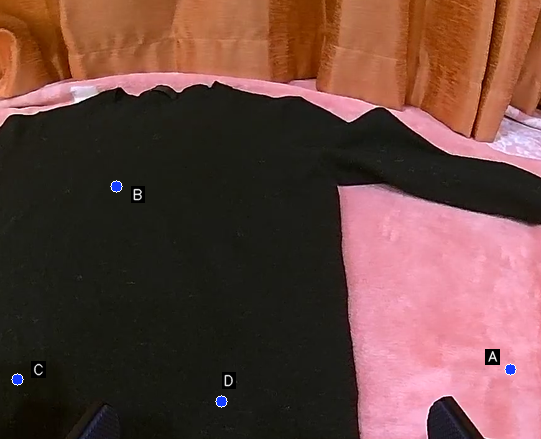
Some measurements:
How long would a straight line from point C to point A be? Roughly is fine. approx. 309 millimeters
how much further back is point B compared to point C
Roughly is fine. approx. 134 millimeters
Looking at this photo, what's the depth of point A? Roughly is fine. approx. 198 millimeters
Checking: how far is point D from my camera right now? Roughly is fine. approx. 180 millimeters
